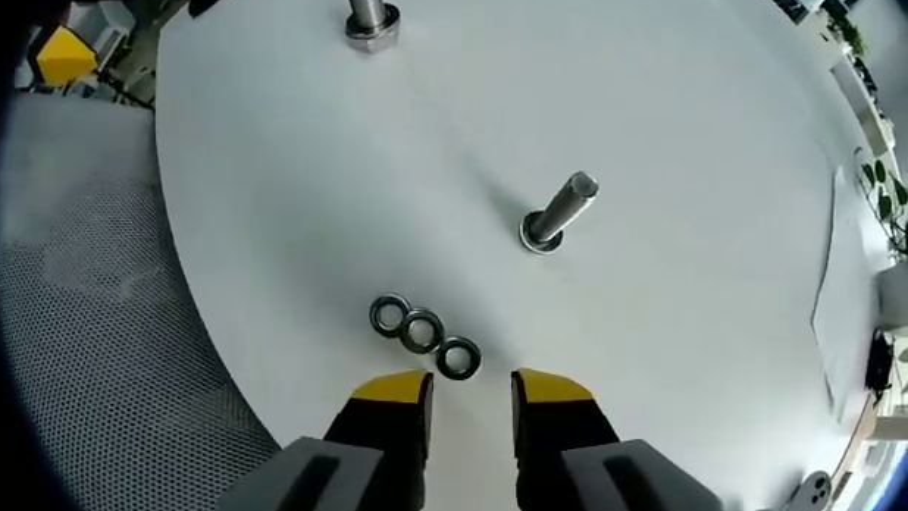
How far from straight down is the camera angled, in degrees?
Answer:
about 9 degrees
